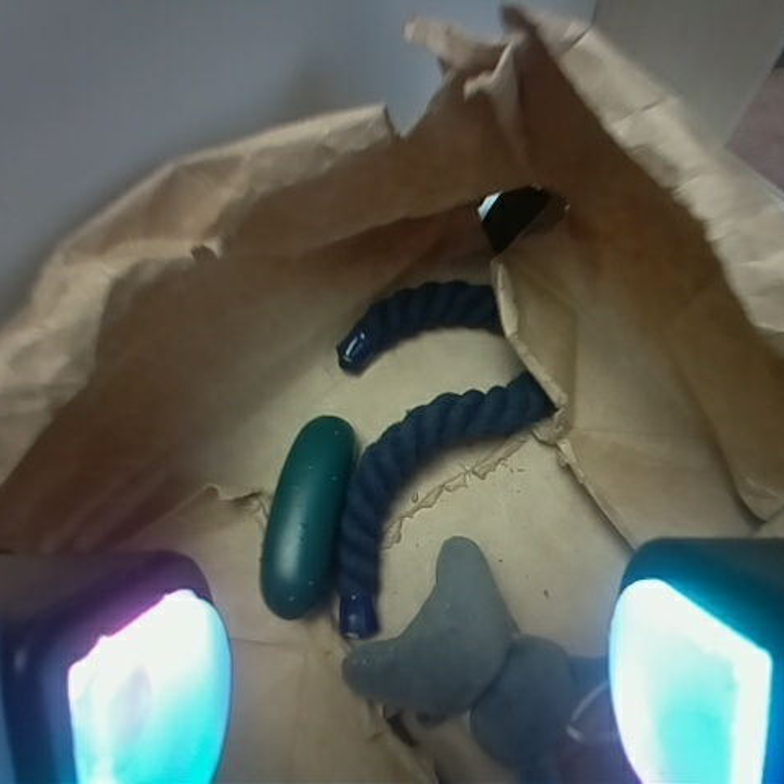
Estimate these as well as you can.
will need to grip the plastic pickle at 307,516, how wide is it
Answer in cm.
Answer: around 2.4 cm
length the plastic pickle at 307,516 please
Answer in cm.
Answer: around 7.1 cm
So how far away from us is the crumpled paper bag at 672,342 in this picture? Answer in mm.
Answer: around 188 mm
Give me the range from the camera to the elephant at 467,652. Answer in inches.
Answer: around 6.1 in
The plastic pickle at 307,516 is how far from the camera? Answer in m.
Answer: around 0.181 m
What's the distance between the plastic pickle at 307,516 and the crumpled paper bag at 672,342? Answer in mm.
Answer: around 141 mm
